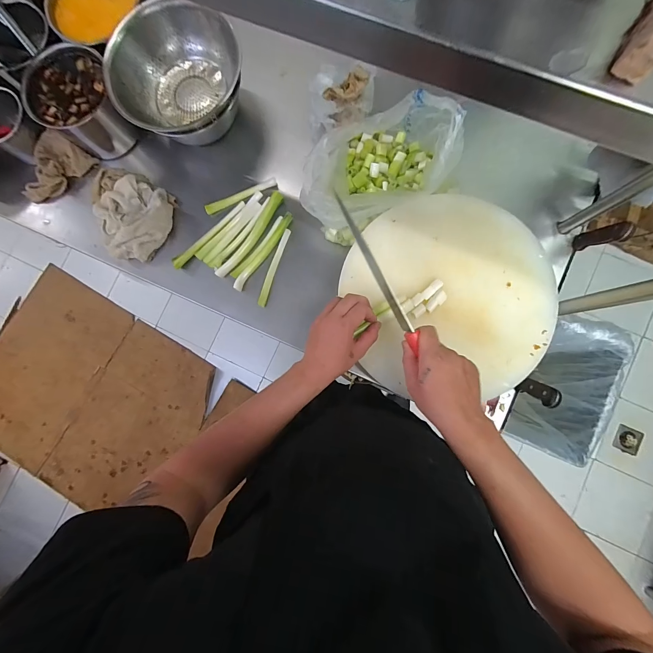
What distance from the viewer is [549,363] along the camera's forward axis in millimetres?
1015

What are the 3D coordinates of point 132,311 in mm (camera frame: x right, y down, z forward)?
(-957, -74, 1531)

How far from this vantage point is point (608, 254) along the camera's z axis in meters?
1.408

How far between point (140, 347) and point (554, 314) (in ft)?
5.485

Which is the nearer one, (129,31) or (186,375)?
(129,31)

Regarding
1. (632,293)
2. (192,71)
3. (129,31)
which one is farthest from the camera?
(192,71)

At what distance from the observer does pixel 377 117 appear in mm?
617

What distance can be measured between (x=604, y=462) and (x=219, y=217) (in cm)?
177.3

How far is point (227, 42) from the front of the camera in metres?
0.605

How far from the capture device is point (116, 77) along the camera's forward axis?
582 mm

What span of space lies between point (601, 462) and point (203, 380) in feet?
5.965

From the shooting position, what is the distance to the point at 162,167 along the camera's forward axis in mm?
744

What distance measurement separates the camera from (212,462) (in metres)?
0.382

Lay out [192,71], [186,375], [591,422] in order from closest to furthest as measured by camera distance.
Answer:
[192,71], [591,422], [186,375]

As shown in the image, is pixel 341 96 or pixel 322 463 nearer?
pixel 322 463

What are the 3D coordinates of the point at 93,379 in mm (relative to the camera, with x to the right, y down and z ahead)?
(-1190, 274, 1586)

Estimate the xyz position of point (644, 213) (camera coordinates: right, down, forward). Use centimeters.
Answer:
(146.5, -51.9, 142.7)

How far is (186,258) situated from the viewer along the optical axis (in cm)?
65.7

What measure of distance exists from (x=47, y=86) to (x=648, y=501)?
2367 millimetres

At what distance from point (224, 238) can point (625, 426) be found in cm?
179.3

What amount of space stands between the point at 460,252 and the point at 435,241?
4.6cm

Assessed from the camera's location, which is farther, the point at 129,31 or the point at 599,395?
the point at 599,395

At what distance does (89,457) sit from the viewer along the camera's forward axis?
1.524 meters
